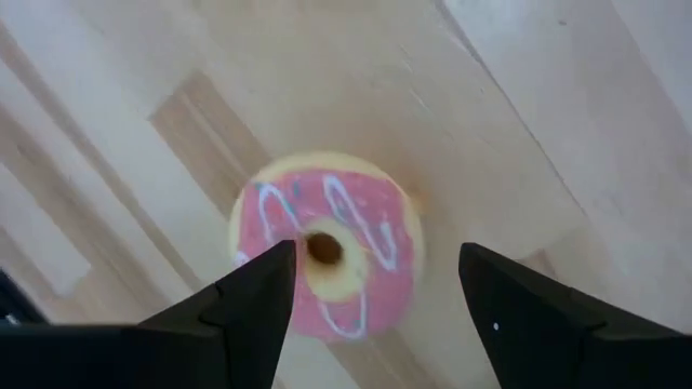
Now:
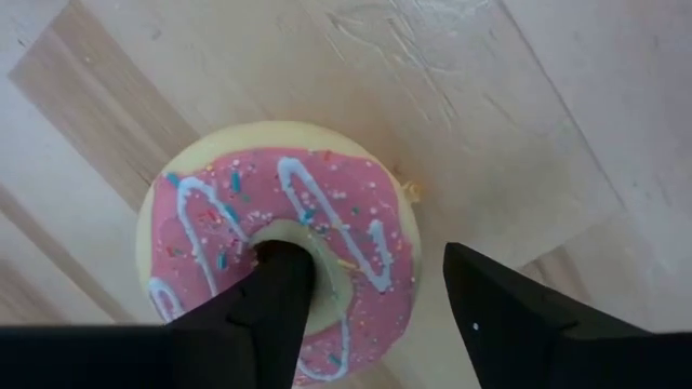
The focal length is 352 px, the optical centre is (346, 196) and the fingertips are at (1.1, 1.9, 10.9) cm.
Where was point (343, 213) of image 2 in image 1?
[364, 215]
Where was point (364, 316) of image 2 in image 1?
[377, 288]
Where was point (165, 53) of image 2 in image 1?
[256, 104]
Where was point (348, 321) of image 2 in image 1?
[365, 292]
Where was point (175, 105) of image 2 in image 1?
[255, 135]
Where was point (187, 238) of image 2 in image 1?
[263, 226]
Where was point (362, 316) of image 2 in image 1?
[375, 288]
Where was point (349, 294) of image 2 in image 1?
[366, 271]
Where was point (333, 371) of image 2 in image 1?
[354, 330]
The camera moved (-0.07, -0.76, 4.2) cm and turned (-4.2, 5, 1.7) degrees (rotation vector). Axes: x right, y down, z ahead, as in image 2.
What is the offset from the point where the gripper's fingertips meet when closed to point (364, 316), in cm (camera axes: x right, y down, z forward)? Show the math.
Same point in image 1: (377, 288)
Lens distortion: small
Corrected for the turn = (377, 288) rotated by (4.2, -5, -1.7) degrees = (348, 260)
Shift in y = 260 - 316 = -56 px
Pixels from centre = 260 - 196 = 64 px
Depth = (focal length · move down - pixels from centre · move ahead) / shift = (352 · (-0.76) - 64 · 4.2) / (-56) = (-267.52 - 268.8) / (-56) = -536.32 / (-56) = 9.6 cm
Right of the camera = (x - centre x) · depth / focal length = (364 - 346) · 9.6 / 352 = 0.5 cm
Down from the camera = (y - centre y) · depth / focal length = (316 - 196) · 9.6 / 352 = 3.3 cm
From the fingertips = (right, down, depth) - fingertips = (0.5, 3.3, 9.6) - (1.1, 1.9, 10.9) = (-0.6, 1.4, -1.3) cm
Is that point where the fingertips would close? yes
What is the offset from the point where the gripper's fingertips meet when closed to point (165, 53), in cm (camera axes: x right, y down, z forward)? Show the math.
Same point in image 1: (256, 104)
Lens distortion: small
Corrected for the turn = (256, 104) rotated by (4.2, -5, -1.7) degrees = (217, 76)
Shift in x = 217 - 165 = 52 px
Pixels from centre = 217 - 346 = -129 px
Depth = (focal length · move right - pixels from centre · move ahead) / shift = (352 · (-0.07) - (-129) · 4.2) / 52 = (-24.64 - (-541.8)) / 52 = 517.16 / 52 = 9.9 cm
Right of the camera = (x - centre x) · depth / focal length = (165 - 346) · 9.9 / 352 = -5.1 cm
Down from the camera = (y - centre y) · depth / focal length = (53 - 196) · 9.9 / 352 = -4.0 cm
From the fingertips = (right, down, depth) - fingertips = (-5.1, -4.0, 9.9) - (1.1, 1.9, 10.9) = (-6.2, -5.9, -1.0) cm
Is that point where the fingertips would close? no
